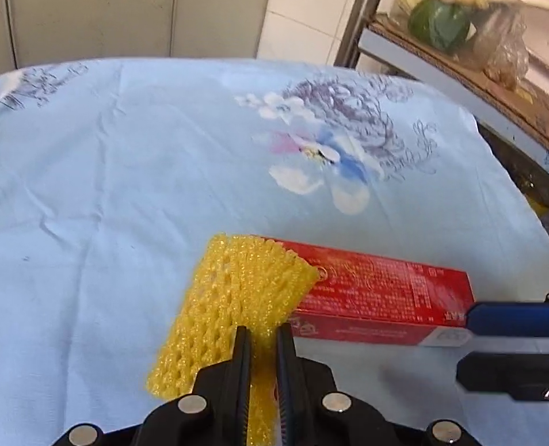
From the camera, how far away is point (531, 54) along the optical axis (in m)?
0.600

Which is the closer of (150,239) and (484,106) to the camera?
(150,239)

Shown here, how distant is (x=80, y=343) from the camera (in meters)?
0.142

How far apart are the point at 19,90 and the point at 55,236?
6.84 inches

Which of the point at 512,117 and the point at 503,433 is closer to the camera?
the point at 503,433

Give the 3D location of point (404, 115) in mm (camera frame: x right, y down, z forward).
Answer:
(136, -113, 344)

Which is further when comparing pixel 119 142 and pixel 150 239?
pixel 119 142

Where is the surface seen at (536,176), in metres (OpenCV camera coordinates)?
(0.594, -0.116, 0.644)

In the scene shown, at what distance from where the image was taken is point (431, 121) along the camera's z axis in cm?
34.7

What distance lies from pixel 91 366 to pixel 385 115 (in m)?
0.333

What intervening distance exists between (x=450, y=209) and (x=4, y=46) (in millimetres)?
708

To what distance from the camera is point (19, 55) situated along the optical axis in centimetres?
47.3

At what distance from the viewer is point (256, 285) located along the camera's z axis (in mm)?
127

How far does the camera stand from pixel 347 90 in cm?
33.8

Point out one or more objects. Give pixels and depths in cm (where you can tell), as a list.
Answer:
- yellow foam net sleeve (236, 294)
- red carton (382, 297): 16.7 cm
- metal shelf (468, 63): 46.1 cm
- table (106, 168): 21.7 cm

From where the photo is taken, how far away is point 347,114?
325mm

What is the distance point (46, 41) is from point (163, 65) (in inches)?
16.95

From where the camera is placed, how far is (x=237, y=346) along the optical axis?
0.342 feet
